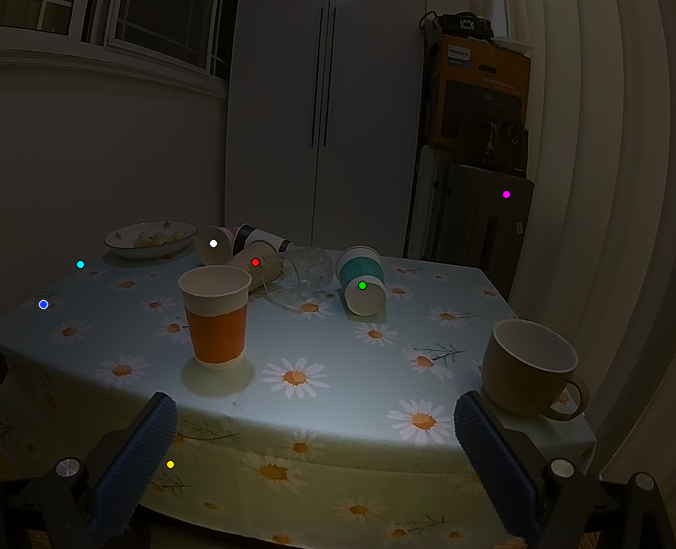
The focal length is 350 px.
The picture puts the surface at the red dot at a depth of 0.489m.
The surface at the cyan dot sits 0.820m from the camera.
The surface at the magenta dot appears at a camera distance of 1.226m.
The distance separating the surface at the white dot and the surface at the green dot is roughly 0.285m.
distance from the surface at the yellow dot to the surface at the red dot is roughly 0.298m
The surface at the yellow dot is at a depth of 0.303m.
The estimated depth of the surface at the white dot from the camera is 0.575m.
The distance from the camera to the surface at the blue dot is 0.397m.
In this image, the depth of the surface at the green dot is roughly 0.453m.
